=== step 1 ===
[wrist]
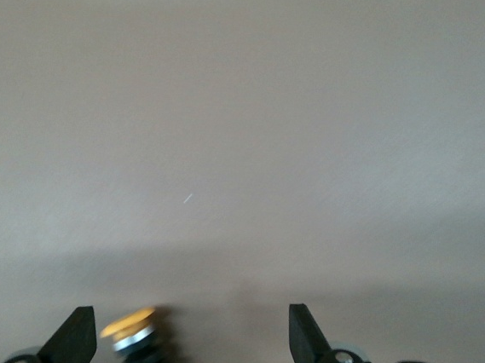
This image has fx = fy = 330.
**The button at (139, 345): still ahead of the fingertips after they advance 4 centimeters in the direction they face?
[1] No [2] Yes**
[2] Yes

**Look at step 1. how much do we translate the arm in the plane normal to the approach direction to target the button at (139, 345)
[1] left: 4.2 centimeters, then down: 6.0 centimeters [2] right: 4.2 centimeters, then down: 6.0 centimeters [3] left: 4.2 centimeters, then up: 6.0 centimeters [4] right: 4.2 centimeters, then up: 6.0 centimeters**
[1] left: 4.2 centimeters, then down: 6.0 centimeters

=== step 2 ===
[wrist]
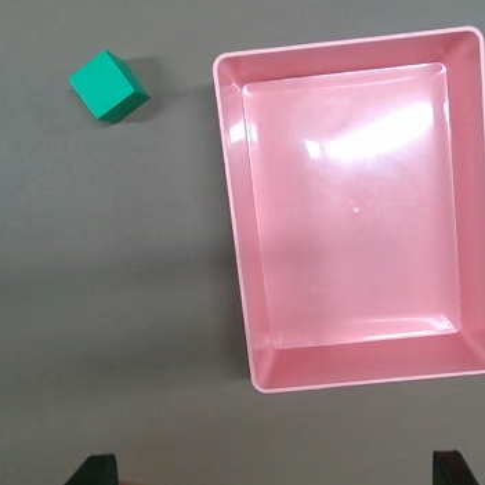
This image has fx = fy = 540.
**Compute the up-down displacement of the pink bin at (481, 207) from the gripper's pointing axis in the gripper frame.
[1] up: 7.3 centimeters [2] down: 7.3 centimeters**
[1] up: 7.3 centimeters

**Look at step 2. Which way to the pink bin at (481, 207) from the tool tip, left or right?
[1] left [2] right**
[2] right

